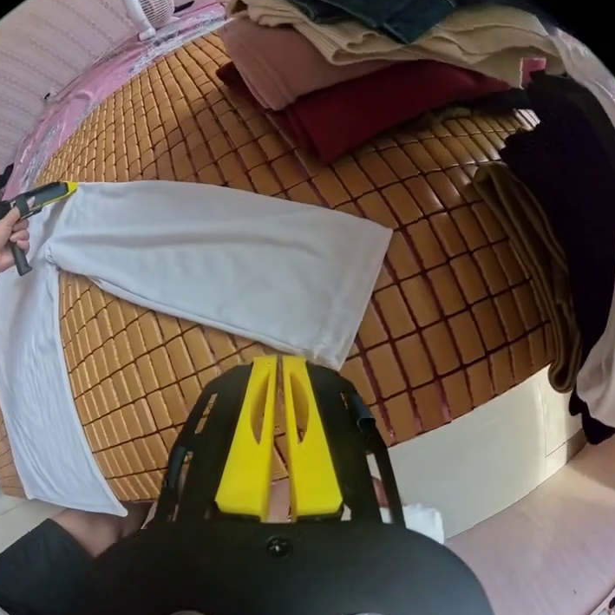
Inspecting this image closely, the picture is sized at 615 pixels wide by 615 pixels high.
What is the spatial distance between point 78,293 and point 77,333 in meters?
0.06

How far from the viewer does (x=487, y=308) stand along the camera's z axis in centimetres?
19.7

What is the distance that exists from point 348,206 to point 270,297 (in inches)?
4.54

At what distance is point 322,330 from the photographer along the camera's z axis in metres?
0.21

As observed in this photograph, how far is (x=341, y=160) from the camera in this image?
23.9 centimetres

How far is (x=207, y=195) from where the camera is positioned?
0.834ft

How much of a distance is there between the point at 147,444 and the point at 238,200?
30.5cm

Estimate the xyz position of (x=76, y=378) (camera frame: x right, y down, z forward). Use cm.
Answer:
(-35.6, 9.1, 25.8)

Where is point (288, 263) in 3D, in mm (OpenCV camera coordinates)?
(-17, -42, 229)

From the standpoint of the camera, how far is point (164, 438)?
0.730 feet

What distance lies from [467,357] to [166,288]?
309 mm

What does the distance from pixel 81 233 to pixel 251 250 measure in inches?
12.32

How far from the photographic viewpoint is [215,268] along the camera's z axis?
0.24 meters

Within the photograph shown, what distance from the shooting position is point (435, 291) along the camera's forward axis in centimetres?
20.7

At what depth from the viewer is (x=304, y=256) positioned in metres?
0.23

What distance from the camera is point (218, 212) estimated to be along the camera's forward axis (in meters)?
0.25

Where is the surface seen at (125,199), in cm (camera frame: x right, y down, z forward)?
(-25.1, -16.8, 27.7)

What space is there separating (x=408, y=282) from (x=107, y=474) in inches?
18.64

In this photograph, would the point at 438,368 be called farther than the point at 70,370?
No

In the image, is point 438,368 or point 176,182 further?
point 176,182
